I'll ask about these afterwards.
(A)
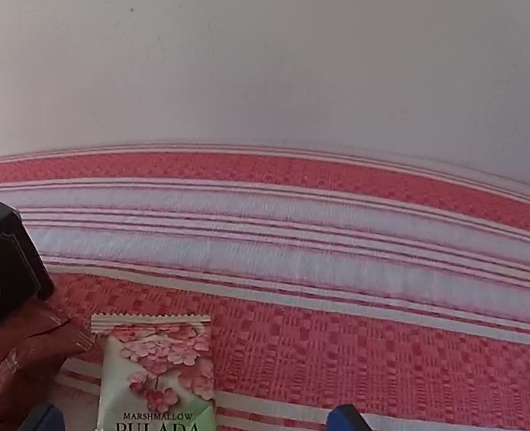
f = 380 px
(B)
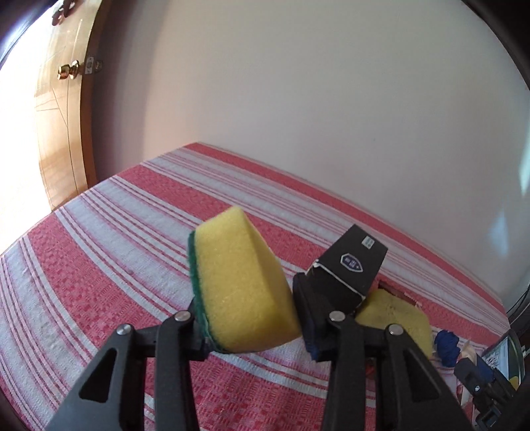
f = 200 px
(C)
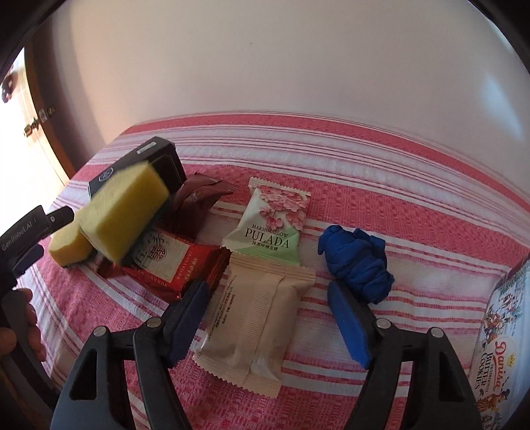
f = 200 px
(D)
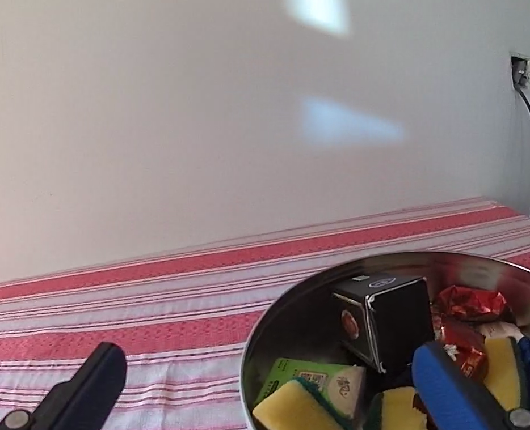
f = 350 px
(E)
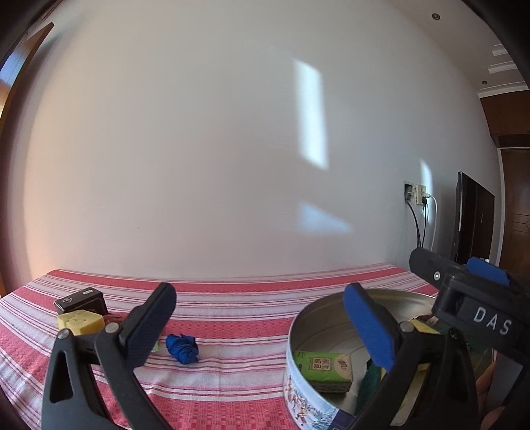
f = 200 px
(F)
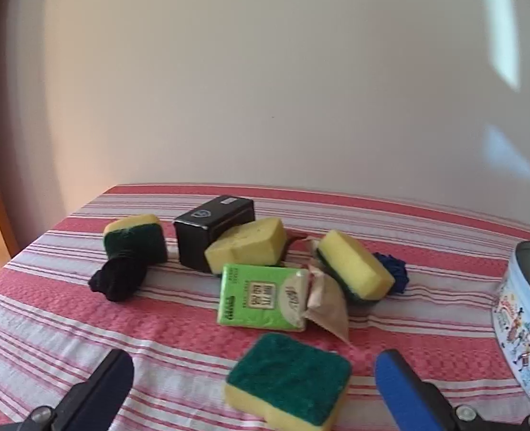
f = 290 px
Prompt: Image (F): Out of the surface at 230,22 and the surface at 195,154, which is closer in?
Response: The surface at 230,22

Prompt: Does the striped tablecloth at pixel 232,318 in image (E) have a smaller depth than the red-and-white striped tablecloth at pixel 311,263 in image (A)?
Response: No

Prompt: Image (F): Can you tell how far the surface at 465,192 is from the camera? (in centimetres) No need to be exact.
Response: ~52 centimeters

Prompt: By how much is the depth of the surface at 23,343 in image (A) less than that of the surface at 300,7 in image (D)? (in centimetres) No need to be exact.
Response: 36 centimeters

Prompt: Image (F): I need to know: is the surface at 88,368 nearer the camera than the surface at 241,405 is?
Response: No

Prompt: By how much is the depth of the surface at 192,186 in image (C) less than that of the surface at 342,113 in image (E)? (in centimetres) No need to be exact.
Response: 40 centimeters

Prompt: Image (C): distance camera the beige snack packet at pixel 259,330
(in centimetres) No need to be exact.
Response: ~9 centimeters

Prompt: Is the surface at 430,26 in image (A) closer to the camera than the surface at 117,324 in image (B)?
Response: No

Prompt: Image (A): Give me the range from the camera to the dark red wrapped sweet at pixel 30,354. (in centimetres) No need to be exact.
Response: ~12 centimeters

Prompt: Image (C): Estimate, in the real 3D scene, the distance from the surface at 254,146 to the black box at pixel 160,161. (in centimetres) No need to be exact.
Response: ~12 centimeters

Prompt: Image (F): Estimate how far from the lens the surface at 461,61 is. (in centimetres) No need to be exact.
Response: ~42 centimeters

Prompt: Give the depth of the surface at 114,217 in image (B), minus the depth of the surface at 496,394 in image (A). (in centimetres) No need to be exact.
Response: 6 centimeters

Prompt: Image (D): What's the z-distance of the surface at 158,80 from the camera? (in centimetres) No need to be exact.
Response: ~48 centimeters

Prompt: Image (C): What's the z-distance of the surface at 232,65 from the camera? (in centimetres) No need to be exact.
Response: ~27 centimeters

